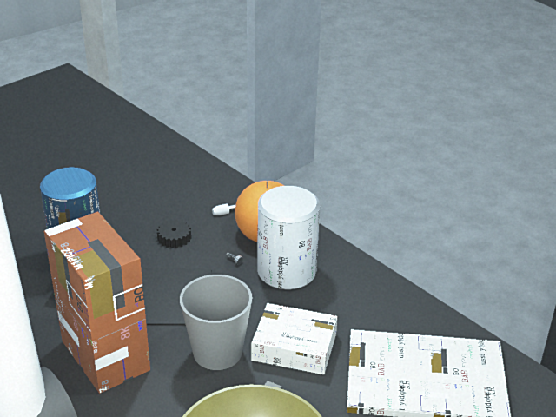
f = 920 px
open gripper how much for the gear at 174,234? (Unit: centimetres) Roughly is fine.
4 centimeters
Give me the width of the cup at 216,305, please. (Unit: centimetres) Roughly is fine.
7 centimeters
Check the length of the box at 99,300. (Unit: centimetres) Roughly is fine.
19 centimeters
